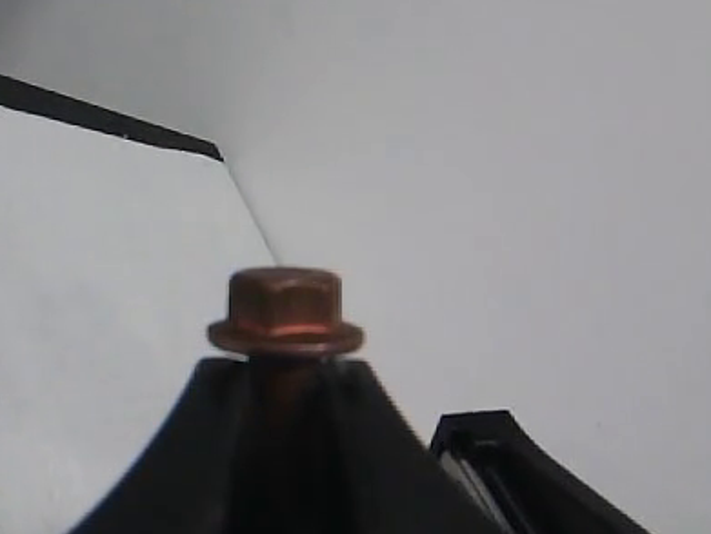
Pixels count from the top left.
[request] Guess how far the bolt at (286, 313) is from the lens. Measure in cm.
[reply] ~10.7 centimeters
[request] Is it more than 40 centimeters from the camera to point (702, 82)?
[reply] yes
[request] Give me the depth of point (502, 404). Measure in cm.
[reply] ~77.9 centimeters
